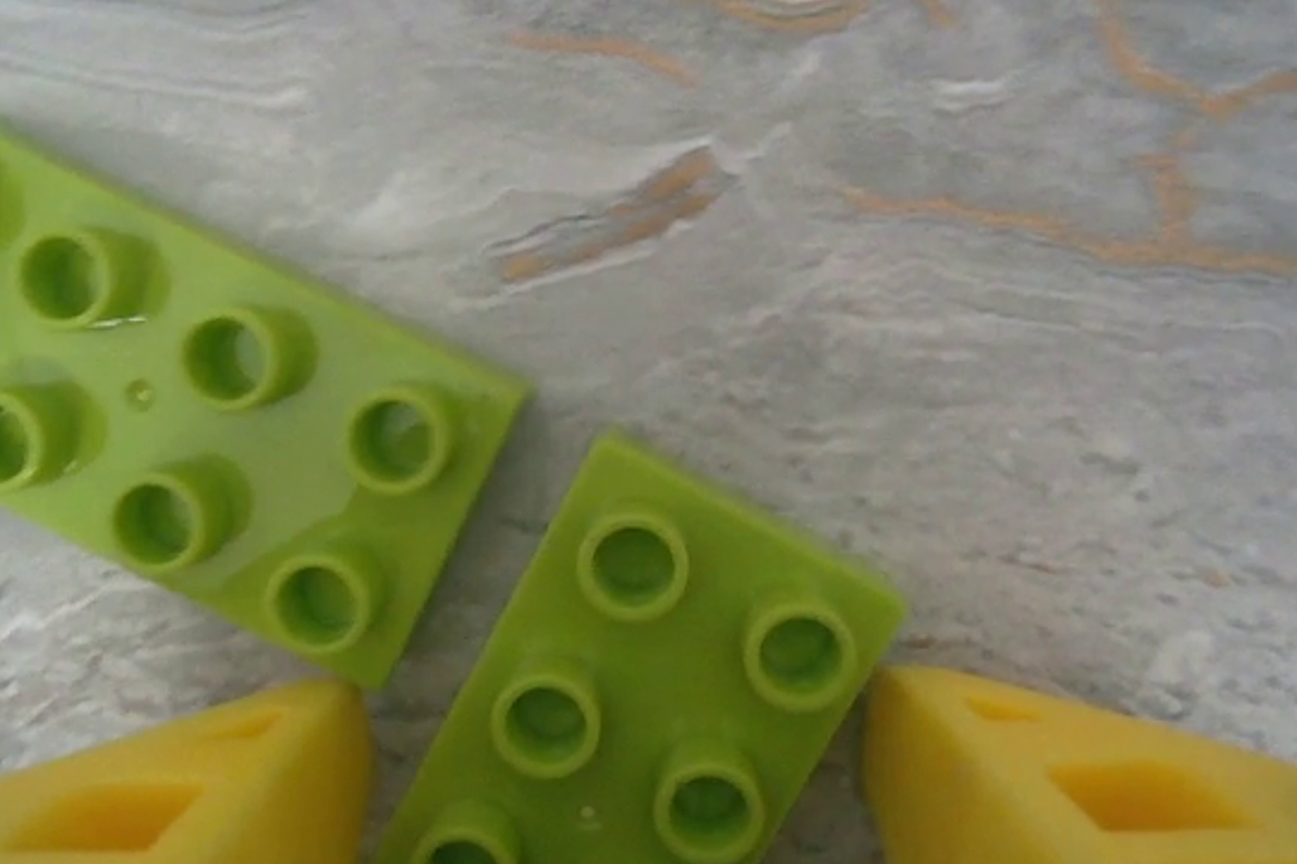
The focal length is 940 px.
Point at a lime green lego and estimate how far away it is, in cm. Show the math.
Position in the image: (211, 420)
Endpoints: (66, 535), (213, 236)
Size in pixels = sqrt((213 - 66)^2 + (535 - 236)^2) = 333 px
True size: about 3.1 cm
Distance = focal length * true size / size in pixels = 940 * 3.1 / 333 = 8.8 cm
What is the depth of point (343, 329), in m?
0.085
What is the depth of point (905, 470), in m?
0.091
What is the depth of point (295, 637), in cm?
8.4
